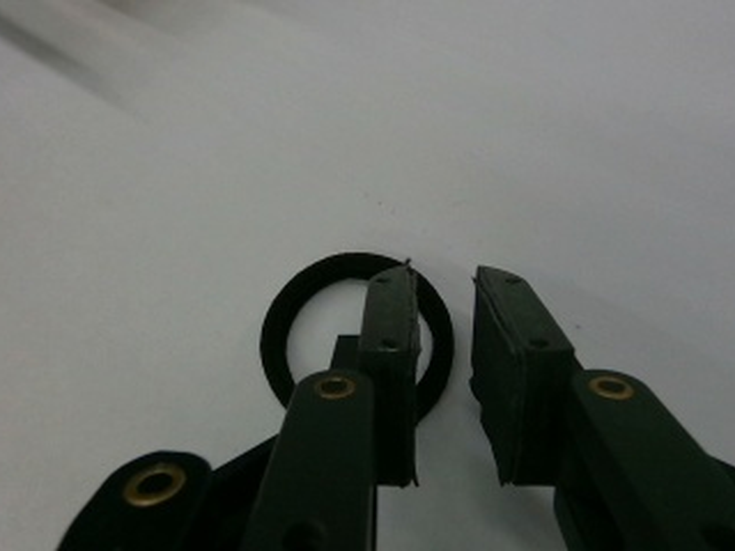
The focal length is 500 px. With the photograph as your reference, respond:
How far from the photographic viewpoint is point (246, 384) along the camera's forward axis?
12.2cm

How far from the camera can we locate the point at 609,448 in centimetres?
5.5

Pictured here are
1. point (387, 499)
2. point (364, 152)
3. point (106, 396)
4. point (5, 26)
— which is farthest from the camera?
point (5, 26)

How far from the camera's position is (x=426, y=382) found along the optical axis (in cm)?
11.2

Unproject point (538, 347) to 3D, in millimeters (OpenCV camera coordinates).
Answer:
(24, 10, 70)

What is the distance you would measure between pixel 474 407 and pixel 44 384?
0.353 feet

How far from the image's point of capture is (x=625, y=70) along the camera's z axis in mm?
150

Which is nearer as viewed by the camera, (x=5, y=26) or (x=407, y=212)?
(x=407, y=212)

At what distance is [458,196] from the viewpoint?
0.138 metres

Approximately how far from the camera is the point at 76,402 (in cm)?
12.8

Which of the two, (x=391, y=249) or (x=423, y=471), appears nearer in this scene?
(x=423, y=471)

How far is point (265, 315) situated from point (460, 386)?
0.053 metres

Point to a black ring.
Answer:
[276, 338]

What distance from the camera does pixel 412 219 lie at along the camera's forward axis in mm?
137

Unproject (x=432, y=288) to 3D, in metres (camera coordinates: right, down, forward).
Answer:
(0.016, 0.003, 0.122)

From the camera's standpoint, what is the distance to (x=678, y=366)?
107 mm

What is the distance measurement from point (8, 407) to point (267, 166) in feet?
0.303

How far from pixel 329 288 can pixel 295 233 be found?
0.021 metres
